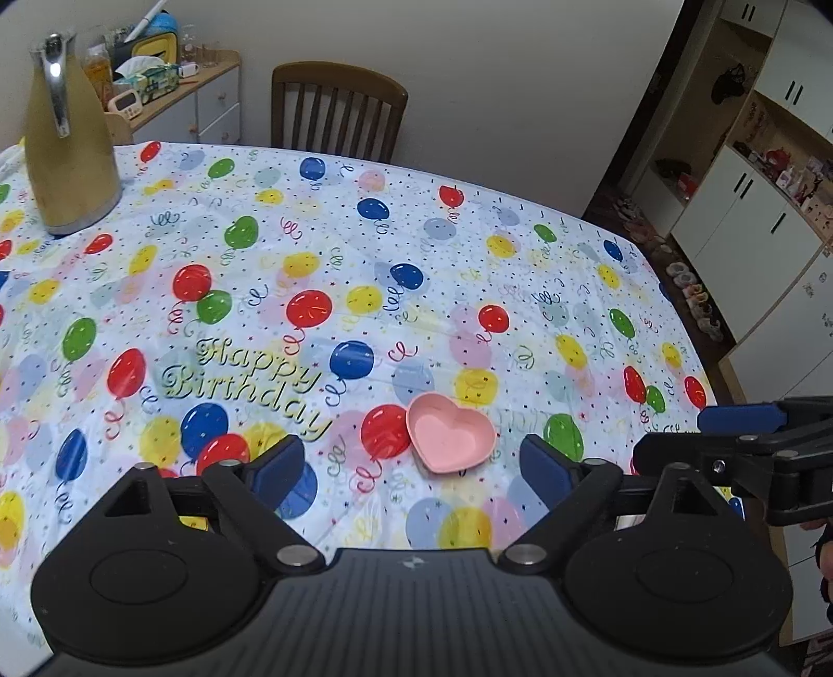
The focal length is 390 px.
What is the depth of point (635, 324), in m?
0.47
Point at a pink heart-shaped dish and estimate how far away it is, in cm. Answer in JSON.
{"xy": [451, 440], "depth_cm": 31.5}
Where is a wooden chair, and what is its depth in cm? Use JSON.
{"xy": [339, 115], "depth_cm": 103.2}
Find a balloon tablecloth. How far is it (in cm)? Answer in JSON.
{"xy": [365, 250], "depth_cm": 43.3}
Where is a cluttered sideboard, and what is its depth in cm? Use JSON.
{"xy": [172, 89], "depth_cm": 63.6}
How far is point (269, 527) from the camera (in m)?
0.07
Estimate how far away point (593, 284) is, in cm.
50.2
